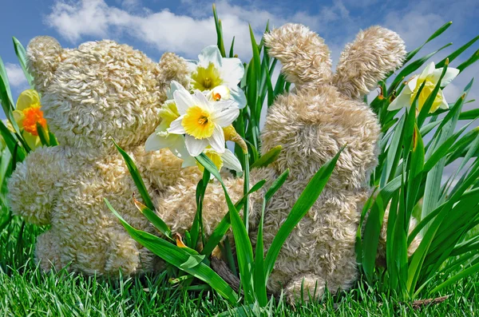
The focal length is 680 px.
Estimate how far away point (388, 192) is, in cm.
77.3
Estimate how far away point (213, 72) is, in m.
0.81
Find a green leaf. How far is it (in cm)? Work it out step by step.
Pixel: (237, 235)
Edge pixels: (203, 153), (253, 302)
Size in pixels = sqrt((253 - 203)^2 + (302 - 153)^2) = 157 px
True size: about 16.9 cm
Depth = focal length * true size / size in pixels = 680 * 16.9 / 157 = 73.2 cm
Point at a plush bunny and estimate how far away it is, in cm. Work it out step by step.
Pixel: (317, 144)
Edge pixels: (307, 297), (362, 31)
Size in pixels = sqrt((362 - 307)^2 + (297 - 31)^2) = 272 px
True size: about 31.4 cm
Depth = focal length * true size / size in pixels = 680 * 31.4 / 272 = 78.5 cm
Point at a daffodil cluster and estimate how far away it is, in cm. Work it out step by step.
Pixel: (201, 112)
Edge pixels: (182, 166), (223, 59)
Size in pixels = sqrt((223 - 182)^2 + (166 - 59)^2) = 115 px
True size: about 12.5 cm
Depth = focal length * true size / size in pixels = 680 * 12.5 / 115 = 73.9 cm
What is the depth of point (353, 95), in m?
0.83
